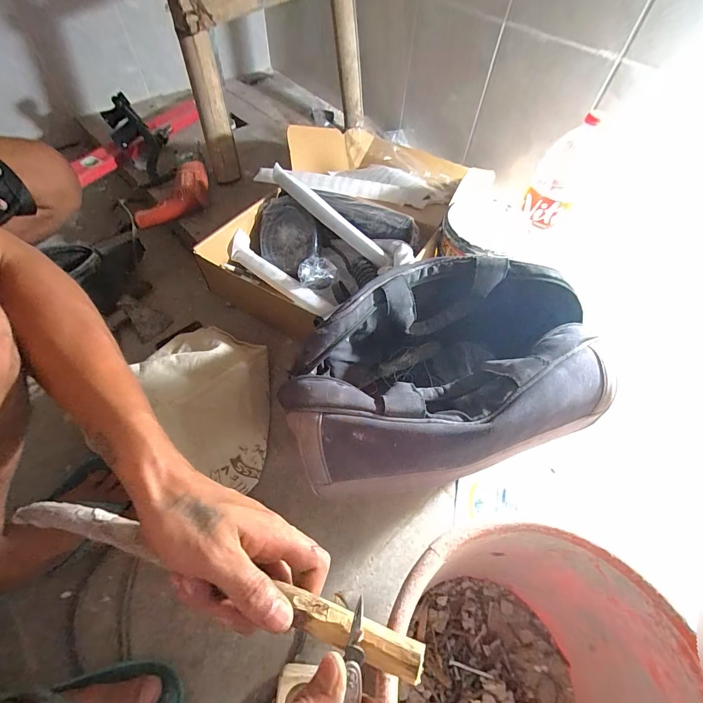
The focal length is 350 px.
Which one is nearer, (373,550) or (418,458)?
(418,458)

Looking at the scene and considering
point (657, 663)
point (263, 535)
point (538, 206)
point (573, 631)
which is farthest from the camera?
point (538, 206)

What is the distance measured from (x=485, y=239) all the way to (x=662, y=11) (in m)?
0.46

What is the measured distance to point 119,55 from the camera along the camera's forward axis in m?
1.15

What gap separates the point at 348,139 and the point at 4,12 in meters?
1.04

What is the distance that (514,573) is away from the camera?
0.41m

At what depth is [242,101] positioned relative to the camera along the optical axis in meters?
1.24

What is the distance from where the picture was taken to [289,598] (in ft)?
0.70

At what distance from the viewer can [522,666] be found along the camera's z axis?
16.00 inches

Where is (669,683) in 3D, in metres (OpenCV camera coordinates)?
(0.275, 0.288, 0.304)

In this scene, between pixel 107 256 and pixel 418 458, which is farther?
pixel 107 256

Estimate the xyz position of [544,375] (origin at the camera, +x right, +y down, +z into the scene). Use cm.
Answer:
(18.4, 2.3, 33.4)

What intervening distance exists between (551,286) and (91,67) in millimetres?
1584

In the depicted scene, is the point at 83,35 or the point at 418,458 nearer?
the point at 418,458

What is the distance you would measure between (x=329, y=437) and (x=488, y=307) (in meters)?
0.28

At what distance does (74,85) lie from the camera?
1.08m

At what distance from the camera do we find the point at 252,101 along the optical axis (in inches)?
48.52

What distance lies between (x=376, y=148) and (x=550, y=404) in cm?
84.9

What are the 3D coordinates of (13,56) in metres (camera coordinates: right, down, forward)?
(-0.966, -0.844, 1.003)

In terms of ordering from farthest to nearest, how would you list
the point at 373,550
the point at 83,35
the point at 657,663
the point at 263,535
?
1. the point at 83,35
2. the point at 373,550
3. the point at 657,663
4. the point at 263,535

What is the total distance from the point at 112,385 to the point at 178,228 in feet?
2.64

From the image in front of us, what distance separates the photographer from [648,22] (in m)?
0.62

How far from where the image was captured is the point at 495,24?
0.74m
